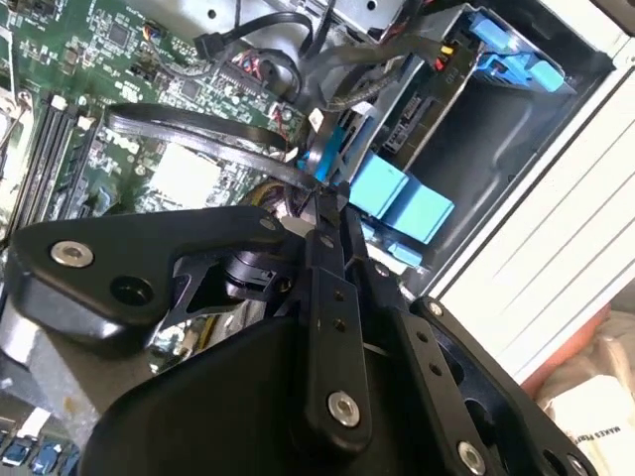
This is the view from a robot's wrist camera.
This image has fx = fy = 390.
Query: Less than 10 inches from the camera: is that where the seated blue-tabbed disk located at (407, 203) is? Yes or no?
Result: yes
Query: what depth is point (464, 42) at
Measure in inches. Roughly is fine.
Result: 7 inches
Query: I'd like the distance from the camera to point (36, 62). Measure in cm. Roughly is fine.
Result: 28 centimetres
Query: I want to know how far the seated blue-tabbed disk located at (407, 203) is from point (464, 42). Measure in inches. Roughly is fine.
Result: 3 inches
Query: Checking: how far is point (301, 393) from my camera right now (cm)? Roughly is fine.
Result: 7 centimetres
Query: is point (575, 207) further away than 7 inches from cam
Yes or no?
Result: yes
